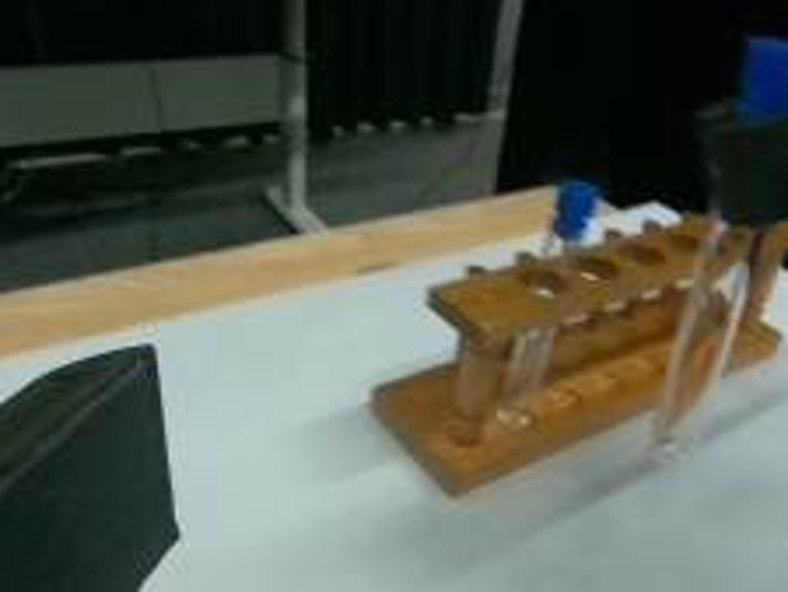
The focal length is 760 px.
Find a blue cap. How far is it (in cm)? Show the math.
Position in the image: (782, 61)
Edge pixels: (774, 114), (787, 38)
Size in pixels = sqrt((787 - 774)**2 + (114 - 38)**2) = 77 px
True size ~ 1.6 cm
Distance from the camera = focal length * true size / size in pixels = 760 * 1.6 / 77 = 15.8 cm
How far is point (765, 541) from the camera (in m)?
0.32
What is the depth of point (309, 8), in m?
2.16
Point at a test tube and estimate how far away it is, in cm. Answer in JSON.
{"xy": [576, 190], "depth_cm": 29.4}
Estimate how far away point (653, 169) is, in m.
1.35
